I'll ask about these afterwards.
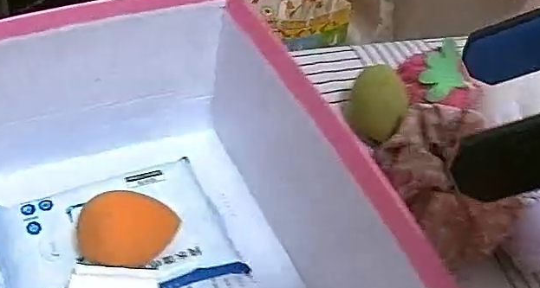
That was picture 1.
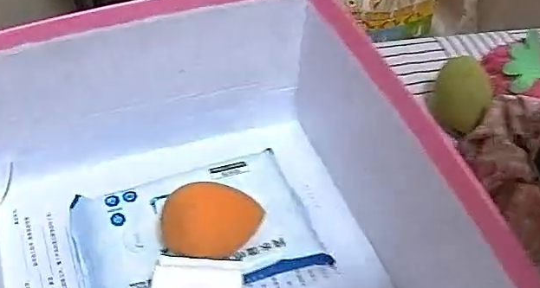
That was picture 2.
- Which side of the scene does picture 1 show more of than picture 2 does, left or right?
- Right
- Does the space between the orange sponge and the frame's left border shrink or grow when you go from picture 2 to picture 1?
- Shrink
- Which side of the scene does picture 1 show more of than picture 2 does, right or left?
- Right
